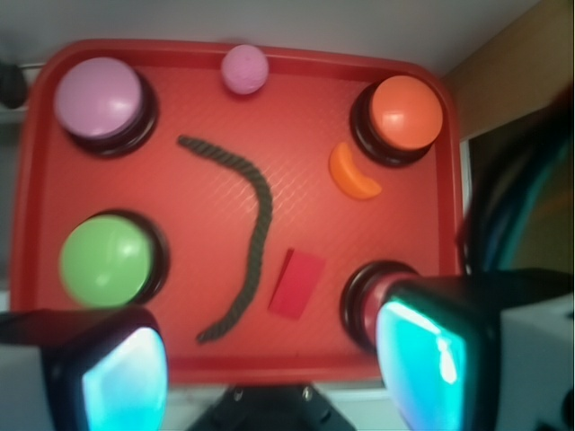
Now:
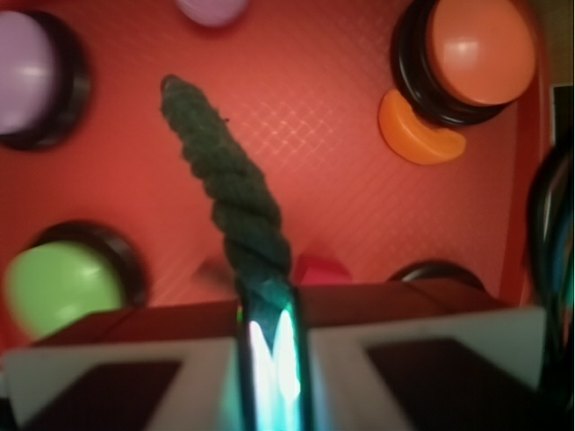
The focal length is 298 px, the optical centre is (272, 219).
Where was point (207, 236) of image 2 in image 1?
[220, 231]
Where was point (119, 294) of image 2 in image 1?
[153, 260]
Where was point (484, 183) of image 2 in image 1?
[419, 208]
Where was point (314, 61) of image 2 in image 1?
[302, 122]
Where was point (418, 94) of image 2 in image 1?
[369, 146]
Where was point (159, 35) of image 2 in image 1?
[205, 96]
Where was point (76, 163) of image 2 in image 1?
[133, 170]
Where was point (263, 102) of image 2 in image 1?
[268, 143]
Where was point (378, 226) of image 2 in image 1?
[345, 234]
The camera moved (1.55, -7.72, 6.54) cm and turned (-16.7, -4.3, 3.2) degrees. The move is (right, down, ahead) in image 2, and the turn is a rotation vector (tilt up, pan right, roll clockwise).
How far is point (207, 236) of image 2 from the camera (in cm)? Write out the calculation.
In image 1: (220, 231)
Lens distortion: small
Without the rotation = (220, 231) rotated by (16.7, 4.3, -3.2) degrees = (240, 145)
Disparity in y = 145 - 236 = -91 px
Pixels from centre = 145 - 219 = -74 px
Depth = (focal length * move down - pixels from centre * move ahead) / disparity = (298 * (-7.72) - (-74) * 6.54) / (-91) = (-2300.56 - (-483.96)) / (-91) = -1816.6 / (-91) = 20.0 cm
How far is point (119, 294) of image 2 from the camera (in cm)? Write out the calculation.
In image 1: (153, 260)
Lens distortion: small
Without the rotation = (153, 260) rotated by (16.7, 4.3, -3.2) degrees = (178, 178)
Disparity in y = 178 - 294 = -116 px
Pixels from centre = 178 - 219 = -41 px
Depth = (focal length * move down - pixels from centre * move ahead) / disparity = (298 * (-7.72) - (-41) * 6.54) / (-116) = (-2300.56 - (-268.14)) / (-116) = -2032.42 / (-116) = 17.5 cm
